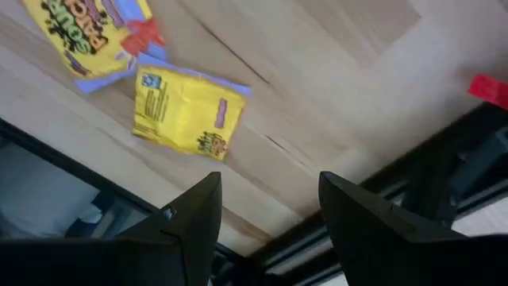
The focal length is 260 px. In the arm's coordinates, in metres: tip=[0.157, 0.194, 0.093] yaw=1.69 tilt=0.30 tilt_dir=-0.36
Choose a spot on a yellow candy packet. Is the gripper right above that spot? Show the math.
Yellow candy packet: at (189, 102)
Spot straight below the gripper: (287, 89)
Gap right in the picture ≈ -0.071 m
Gap up in the picture ≈ -0.009 m
Picture right, in the arm's axes = (cos(yaw), sin(yaw)) = (cos(1.69), sin(1.69)) = (-0.119, 0.993)
Picture up, in the arm's axes = (-sin(yaw), cos(yaw)) = (-0.993, -0.119)
Move = gap right * picture right + gap up * picture up = -0.071 * (-0.119, 0.993) + (-0.009) * (-0.993, -0.119) = (0.017, -0.069) m
New position = tip + move = (0.157, 0.194) + (0.017, -0.069) = (0.174, 0.125) m
Length of the move = sqrt(0.017^2 + (-0.069)^2) = 0.071 m
Lined up (within 0.02 m)? 0.071 >= 0.02, so no
